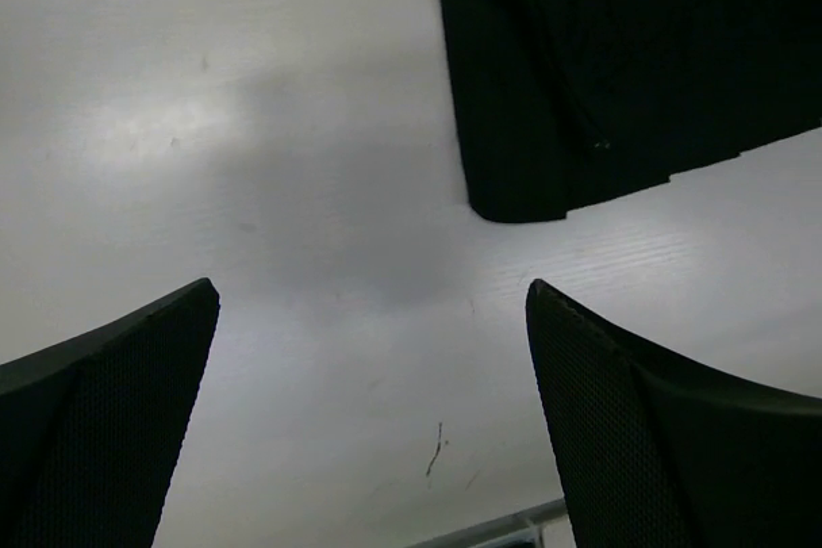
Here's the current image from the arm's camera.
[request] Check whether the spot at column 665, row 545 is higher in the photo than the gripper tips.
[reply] no
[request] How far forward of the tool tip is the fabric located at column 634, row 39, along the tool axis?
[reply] 19.0 centimetres
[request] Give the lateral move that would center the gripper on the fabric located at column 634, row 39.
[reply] right by 14.3 centimetres
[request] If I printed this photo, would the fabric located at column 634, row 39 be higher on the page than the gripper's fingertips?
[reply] yes
